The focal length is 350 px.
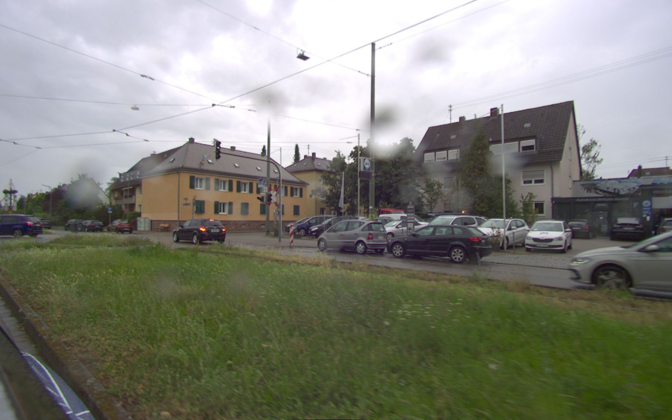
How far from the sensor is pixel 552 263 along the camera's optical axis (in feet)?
42.6

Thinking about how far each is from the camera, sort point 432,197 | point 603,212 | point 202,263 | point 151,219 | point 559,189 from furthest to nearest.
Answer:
point 151,219 > point 432,197 > point 559,189 > point 603,212 > point 202,263

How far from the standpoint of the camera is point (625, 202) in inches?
1104

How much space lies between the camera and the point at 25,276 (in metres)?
7.69

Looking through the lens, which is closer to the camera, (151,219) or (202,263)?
(202,263)

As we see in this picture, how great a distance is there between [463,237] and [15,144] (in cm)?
2381

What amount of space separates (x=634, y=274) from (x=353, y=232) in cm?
1065

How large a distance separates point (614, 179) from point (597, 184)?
148 centimetres

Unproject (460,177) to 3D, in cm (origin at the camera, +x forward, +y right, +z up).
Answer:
(3459, 1288, 304)

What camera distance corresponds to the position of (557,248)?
1591cm

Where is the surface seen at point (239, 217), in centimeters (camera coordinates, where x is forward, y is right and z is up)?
(4408, -1151, -107)

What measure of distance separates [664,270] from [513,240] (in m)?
12.0

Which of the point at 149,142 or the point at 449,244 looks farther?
the point at 149,142

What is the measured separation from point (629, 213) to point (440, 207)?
53.6 ft

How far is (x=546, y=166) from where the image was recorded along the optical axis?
107 feet

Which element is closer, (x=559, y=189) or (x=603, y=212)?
(x=603, y=212)

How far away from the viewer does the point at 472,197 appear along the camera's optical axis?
3383 cm

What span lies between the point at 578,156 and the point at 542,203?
29.8ft

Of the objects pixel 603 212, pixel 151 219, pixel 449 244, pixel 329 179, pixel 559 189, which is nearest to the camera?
pixel 449 244

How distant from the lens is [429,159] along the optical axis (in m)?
41.1

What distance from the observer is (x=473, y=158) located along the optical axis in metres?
34.1

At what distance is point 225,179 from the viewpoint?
1679 inches

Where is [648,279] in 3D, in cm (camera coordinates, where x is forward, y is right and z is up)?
(683, 622, -135)
